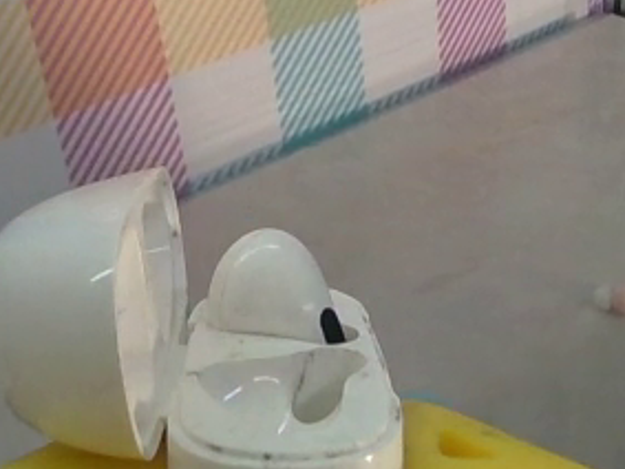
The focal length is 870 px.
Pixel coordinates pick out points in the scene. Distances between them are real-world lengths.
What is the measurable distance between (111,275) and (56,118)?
53.0cm

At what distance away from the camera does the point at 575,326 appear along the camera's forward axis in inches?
18.99

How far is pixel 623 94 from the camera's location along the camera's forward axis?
700 millimetres

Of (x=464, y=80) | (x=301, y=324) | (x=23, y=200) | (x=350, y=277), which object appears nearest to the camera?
(x=301, y=324)

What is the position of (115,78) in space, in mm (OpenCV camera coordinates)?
(-135, -107, 582)

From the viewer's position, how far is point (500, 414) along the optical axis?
43.5 cm

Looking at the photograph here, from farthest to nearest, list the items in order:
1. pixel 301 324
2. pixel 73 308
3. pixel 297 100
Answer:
pixel 297 100
pixel 301 324
pixel 73 308

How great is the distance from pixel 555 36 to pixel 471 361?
18.27 inches

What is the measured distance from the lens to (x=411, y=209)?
0.590m

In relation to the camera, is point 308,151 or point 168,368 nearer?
point 168,368

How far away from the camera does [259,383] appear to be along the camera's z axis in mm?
79

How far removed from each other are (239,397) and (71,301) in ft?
0.058

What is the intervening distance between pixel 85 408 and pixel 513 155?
0.594m

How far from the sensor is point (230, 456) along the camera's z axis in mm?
68

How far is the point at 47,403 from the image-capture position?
0.228 ft

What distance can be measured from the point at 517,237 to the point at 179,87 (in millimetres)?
257

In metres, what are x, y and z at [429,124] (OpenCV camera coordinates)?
(0.092, -0.087, 0.684)

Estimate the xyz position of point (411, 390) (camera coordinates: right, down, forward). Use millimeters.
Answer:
(50, 78, 454)

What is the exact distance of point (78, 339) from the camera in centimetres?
6.7

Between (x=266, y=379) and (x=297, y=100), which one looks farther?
(x=297, y=100)

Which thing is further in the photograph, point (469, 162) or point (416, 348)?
point (469, 162)

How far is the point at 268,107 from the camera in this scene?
67.4cm
